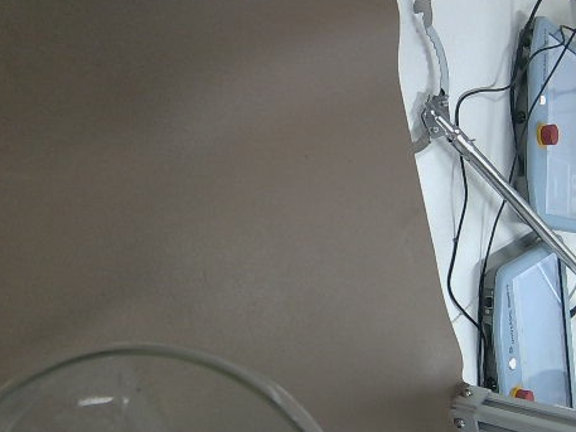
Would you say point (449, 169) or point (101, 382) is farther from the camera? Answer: point (449, 169)
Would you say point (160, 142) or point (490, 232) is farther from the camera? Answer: point (490, 232)
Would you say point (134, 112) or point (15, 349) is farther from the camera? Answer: point (134, 112)
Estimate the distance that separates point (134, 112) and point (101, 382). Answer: 127 mm
